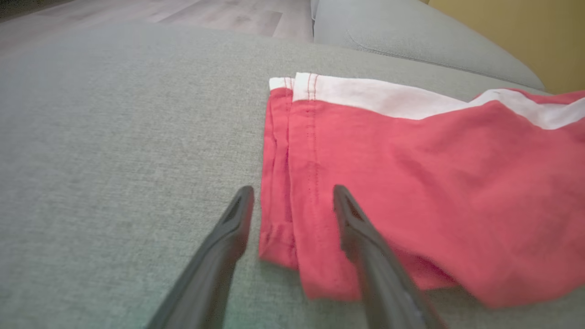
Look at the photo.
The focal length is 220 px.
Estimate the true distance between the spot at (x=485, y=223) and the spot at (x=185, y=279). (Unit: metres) 0.129 metres
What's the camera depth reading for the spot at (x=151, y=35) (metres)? 0.258 metres
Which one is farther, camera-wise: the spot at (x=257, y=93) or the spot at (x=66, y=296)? The spot at (x=257, y=93)
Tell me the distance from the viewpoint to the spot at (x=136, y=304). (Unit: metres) 0.086 metres
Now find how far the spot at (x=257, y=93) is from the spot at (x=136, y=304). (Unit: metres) 0.157 metres
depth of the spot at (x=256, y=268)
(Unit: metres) 0.099 metres
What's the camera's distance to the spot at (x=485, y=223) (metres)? 0.104 metres
